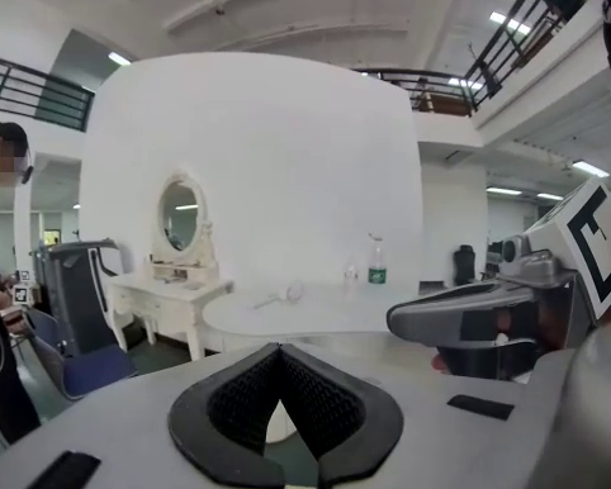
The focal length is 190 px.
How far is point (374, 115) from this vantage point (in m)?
1.003

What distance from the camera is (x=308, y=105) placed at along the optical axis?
40.59 inches

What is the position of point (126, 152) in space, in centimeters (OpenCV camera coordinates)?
(-158.1, -87.0, 118.6)

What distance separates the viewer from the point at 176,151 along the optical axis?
1147 millimetres

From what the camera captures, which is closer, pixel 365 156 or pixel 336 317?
pixel 336 317

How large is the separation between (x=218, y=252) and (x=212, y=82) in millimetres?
1292

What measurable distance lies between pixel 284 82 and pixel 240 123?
1.303ft

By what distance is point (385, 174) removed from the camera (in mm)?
1021

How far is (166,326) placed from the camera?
86.0 cm

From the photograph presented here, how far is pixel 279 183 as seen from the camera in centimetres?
108.2

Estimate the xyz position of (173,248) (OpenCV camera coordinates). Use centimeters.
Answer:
(-97.0, 2.8, 120.3)

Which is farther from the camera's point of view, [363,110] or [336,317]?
[363,110]

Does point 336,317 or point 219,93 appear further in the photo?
point 219,93

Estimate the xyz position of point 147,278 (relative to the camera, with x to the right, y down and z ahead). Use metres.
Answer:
(-1.115, 0.239, 1.074)

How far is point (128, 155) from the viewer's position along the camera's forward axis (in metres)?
1.185

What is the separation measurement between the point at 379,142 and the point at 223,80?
46.27 inches

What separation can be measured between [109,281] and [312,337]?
1449 millimetres

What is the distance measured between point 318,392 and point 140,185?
72.15 inches

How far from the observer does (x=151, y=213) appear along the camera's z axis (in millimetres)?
1182

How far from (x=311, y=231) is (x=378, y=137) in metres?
0.666

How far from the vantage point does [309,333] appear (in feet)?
1.826
